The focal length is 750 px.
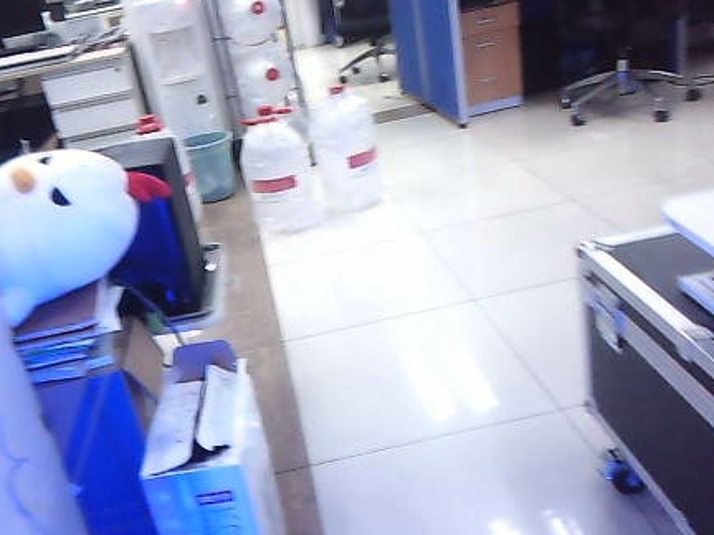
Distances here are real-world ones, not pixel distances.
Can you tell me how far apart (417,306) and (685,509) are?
121.4 centimetres

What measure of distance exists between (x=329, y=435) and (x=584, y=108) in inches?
117.79

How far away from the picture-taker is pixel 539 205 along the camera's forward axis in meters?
3.088

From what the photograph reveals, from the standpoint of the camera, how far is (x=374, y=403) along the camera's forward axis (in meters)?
1.987

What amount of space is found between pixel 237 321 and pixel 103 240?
1183 millimetres

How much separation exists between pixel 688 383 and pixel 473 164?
257.9cm

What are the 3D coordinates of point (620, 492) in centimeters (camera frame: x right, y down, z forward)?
(53.0, 45.6, 158.2)

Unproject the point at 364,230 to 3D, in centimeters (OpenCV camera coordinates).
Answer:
(3.1, -15.5, 313.0)

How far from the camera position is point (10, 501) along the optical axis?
1163 mm

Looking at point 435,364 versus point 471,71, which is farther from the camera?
point 471,71

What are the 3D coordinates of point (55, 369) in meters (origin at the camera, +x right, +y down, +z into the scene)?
(-0.554, 0.187, 1.351)

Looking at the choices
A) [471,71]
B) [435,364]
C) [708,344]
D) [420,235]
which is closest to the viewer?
[708,344]

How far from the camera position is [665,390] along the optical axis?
1.279m

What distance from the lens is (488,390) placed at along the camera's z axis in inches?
77.65

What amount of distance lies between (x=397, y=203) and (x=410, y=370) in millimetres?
1358

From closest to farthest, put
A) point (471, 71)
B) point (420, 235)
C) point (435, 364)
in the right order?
point (435, 364), point (420, 235), point (471, 71)

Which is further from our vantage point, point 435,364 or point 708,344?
point 435,364

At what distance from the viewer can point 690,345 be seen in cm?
116.2

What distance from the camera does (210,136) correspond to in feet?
12.313

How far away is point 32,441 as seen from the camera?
1297 mm

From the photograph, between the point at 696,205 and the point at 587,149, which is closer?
the point at 696,205

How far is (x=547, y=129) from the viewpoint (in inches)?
158.13

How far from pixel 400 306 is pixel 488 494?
0.920 meters
